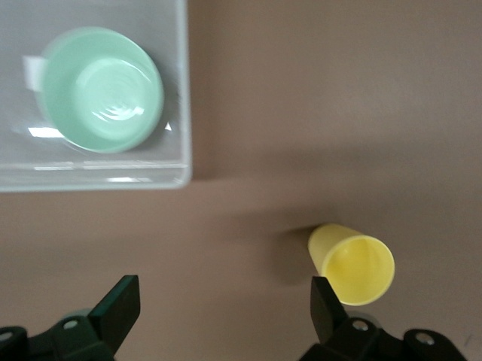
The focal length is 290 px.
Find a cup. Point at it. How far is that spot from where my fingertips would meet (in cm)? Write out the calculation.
Where the fingertips would meet: pixel (225, 293), depth ~ 16.4 cm
Cup: pixel (357, 263), depth ~ 34.7 cm
Ahead = object depth - fingertip depth = 34.7 - 16.4 = 18.3 cm
Right of the fingertips ~ 14.7 cm
Down from the fingertips ~ 3.3 cm
Distance = sqrt(ahead**2 + right**2 + down**2) = sqrt(18.3**2 + 14.7**2 + 3.3**2) = 23.7 cm
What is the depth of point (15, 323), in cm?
36.3
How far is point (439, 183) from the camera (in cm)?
38.3
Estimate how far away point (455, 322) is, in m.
0.41
